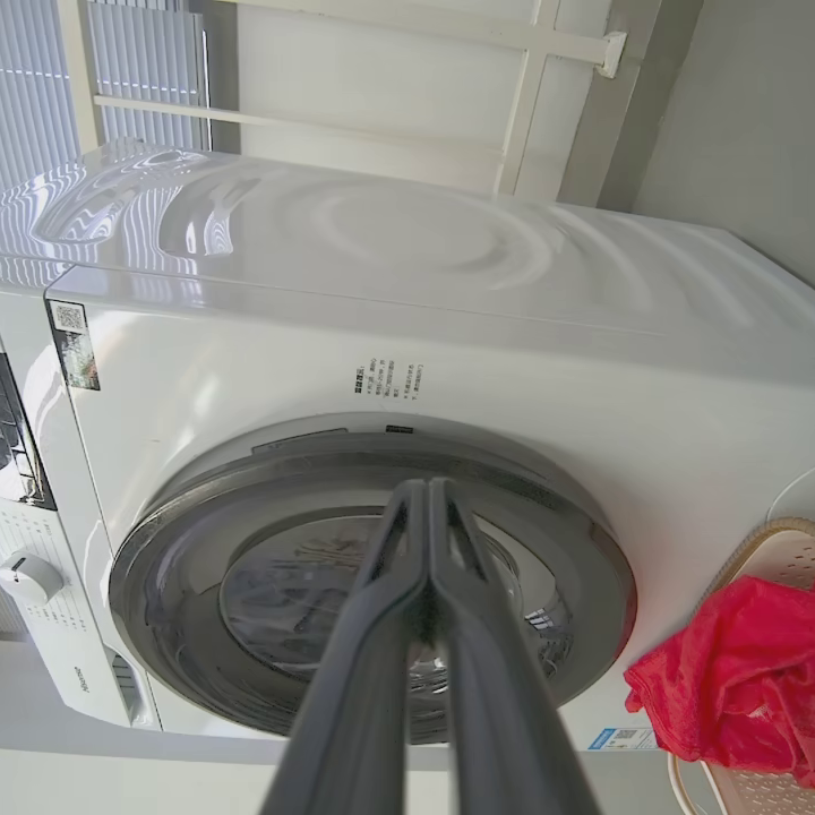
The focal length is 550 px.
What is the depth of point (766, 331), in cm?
50.2
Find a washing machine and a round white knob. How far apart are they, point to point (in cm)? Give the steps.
Washing machine: at (232, 337), depth ~ 38.1 cm
Round white knob: at (31, 578), depth ~ 50.0 cm
Offset across the image ~ 29.6 cm
Depth offset = 50.0 - 38.1 = 11.9 cm
Straight-line distance = sqrt(offset across the image**2 + depth offset**2) = sqrt(29.6**2 + 11.9**2) = 31.9 cm
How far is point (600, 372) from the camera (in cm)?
40.5
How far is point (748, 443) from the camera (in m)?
0.44
